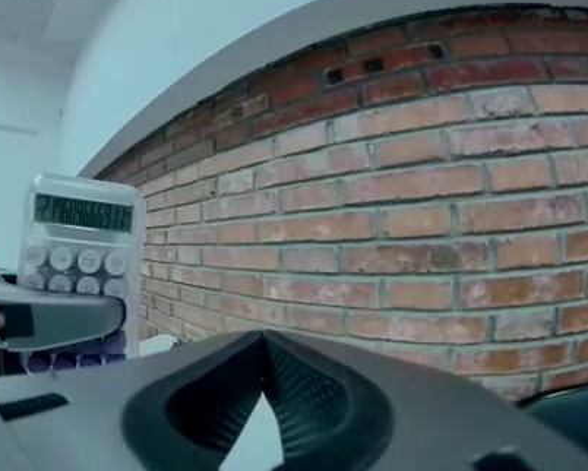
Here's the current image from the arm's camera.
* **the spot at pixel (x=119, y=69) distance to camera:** 53.2 centimeters
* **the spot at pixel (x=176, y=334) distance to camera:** 61.4 centimeters
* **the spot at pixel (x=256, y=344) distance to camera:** 9.9 centimeters
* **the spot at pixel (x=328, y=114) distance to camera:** 37.8 centimeters
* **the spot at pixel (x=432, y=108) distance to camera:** 30.2 centimeters
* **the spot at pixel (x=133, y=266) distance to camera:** 13.6 centimeters
